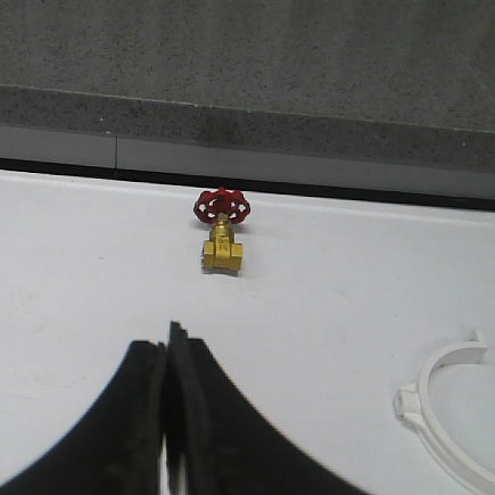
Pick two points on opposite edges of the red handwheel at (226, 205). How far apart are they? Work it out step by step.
Actual size ≈ 5.2 cm
Edge pixels: (195, 205), (249, 205)
Apparent size = 249 - 195 = 54 px
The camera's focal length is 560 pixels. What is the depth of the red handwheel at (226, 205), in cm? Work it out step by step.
Distance = focal length * actual size / apparent size = 560 * 5.2 / 54 = 53.9 cm
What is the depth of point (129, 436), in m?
0.08
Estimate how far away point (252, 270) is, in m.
0.49
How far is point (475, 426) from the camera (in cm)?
39.5
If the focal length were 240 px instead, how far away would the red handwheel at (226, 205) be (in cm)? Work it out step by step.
Distance = focal length * actual size / apparent size = 240 * 5.2 / 54 = 23.1 cm
